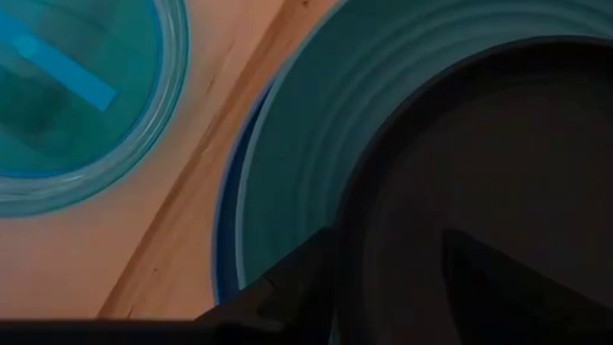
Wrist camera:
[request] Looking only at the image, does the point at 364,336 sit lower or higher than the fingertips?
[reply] lower
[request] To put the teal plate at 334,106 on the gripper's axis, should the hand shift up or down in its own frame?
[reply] up
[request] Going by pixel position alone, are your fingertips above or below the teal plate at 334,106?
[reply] below
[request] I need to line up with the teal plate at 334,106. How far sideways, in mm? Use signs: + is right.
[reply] -21
